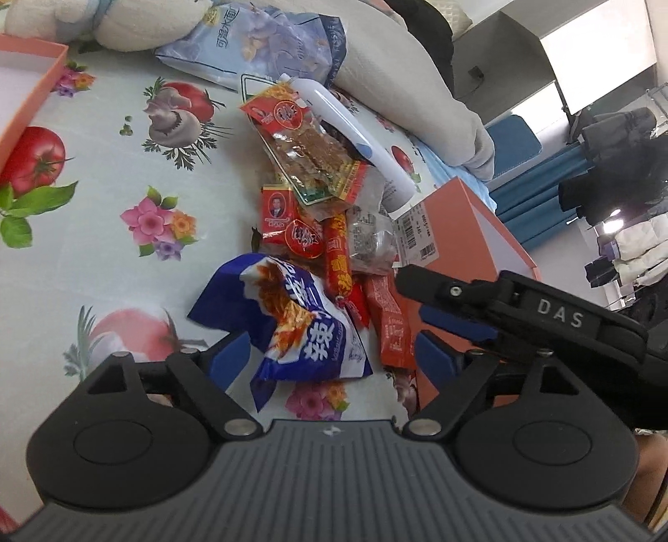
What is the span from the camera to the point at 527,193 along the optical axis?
2154mm

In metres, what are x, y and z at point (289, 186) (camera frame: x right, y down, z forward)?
(-0.038, -0.066, 0.267)

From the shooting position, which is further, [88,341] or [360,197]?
[360,197]

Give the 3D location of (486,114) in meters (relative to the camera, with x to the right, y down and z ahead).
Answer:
(1.035, -1.000, 1.759)

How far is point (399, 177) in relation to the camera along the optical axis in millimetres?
387

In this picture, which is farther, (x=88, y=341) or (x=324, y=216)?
(x=324, y=216)

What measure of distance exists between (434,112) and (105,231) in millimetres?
718

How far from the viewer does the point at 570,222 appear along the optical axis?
1917 mm

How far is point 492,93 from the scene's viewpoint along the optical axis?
1.73 m

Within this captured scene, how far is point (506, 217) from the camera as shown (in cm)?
227.0

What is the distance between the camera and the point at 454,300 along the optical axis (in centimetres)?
15.4

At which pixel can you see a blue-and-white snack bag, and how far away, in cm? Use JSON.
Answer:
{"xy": [292, 317], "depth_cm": 17.5}

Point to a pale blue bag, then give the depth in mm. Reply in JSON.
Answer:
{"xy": [259, 46], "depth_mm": 314}

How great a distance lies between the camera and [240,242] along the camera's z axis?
0.785 ft

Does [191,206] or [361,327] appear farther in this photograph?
[361,327]

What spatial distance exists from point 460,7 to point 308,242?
2.14 meters

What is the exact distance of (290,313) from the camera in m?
0.18

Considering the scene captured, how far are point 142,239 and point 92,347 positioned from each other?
0.08 metres

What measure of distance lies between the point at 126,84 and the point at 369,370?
0.36 m
